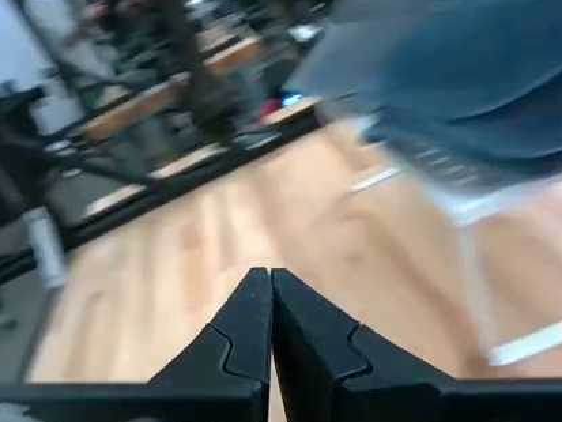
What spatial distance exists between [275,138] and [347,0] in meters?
0.429

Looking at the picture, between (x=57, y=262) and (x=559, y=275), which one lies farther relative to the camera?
(x=57, y=262)

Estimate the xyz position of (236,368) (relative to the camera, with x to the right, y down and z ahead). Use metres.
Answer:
(-0.006, 0.022, 0.060)

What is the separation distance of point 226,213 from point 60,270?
330 millimetres

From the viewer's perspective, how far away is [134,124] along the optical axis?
72.20 inches

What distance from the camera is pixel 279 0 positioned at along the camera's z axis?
4445 mm

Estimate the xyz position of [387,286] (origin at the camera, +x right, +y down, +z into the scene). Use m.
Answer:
(0.106, 0.076, 0.458)

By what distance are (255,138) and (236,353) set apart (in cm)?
80.0

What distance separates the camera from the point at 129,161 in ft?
6.393

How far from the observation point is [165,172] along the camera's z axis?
3.122 ft

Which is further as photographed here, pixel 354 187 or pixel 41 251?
pixel 41 251

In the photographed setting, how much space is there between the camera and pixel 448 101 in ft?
0.807

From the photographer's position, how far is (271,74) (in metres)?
2.589

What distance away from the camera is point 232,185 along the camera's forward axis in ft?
2.561

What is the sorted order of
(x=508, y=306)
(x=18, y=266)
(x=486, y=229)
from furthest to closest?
1. (x=18, y=266)
2. (x=486, y=229)
3. (x=508, y=306)

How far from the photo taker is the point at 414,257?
0.476m

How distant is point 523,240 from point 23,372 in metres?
0.627

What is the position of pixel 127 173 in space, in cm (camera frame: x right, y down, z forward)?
(-28.5, -6.9, 79.6)

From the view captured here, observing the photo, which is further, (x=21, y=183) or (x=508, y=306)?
(x=21, y=183)

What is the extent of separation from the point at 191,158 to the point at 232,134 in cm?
16.4

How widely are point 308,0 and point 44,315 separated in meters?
4.507

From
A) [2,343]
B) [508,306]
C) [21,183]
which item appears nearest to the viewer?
[508,306]

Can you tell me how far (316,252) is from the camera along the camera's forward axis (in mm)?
542
